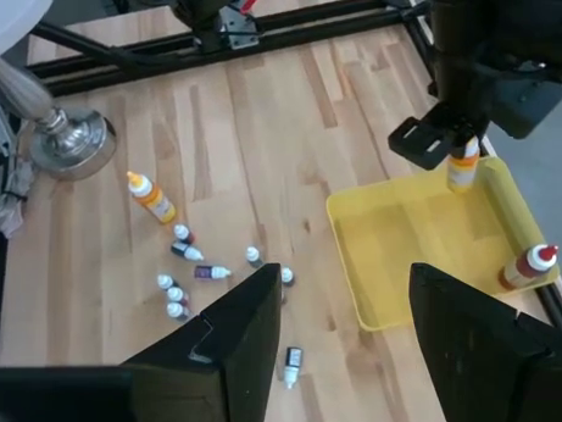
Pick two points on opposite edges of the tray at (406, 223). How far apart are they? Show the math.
Real span ≈ 25.9 cm
Edges: (344, 265), (529, 212)
Span in the image = √((529 - 344)² + (265 - 212)²) = 192 px
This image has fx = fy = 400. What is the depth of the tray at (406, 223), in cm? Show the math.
Distance from the camera = focal length · real span / span in the image = 400 · 25.9 / 192 = 54.0 cm
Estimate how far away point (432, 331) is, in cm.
9.6
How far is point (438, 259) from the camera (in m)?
0.557
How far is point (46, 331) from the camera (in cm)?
53.7
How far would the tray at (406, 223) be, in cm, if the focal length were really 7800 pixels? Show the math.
Distance from the camera = focal length · real span / span in the image = 7800 · 25.9 / 192 = 1052.2 cm
